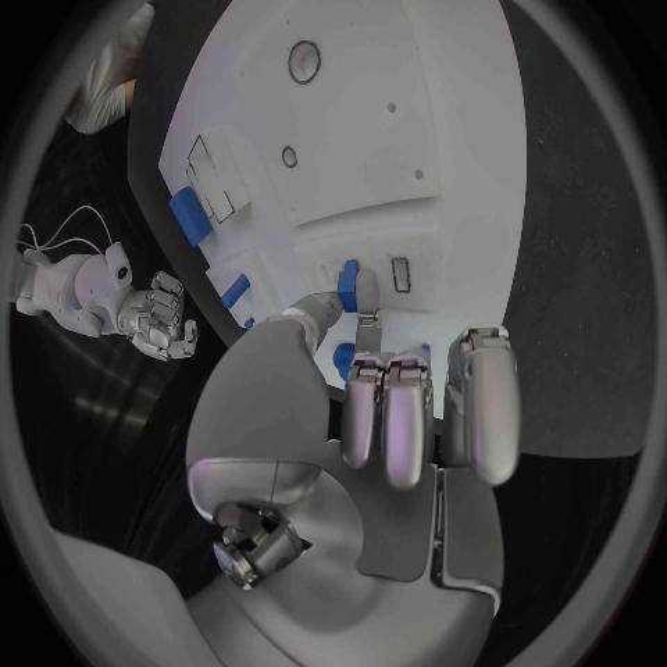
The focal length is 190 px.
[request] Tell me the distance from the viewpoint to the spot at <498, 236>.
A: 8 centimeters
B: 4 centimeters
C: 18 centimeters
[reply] A
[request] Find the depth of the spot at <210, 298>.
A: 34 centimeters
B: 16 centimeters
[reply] A
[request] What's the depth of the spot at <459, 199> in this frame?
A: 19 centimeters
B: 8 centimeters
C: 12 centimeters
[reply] B
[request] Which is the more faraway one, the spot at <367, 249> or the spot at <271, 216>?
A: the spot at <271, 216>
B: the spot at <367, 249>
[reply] A
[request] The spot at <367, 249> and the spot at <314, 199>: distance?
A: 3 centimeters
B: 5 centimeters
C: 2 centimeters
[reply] B
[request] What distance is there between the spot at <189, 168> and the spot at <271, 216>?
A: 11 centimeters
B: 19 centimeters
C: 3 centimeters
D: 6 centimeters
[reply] A
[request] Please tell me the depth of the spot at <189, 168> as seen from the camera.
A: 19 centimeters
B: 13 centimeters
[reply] B
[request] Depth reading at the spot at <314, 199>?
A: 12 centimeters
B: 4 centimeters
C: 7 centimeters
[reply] A
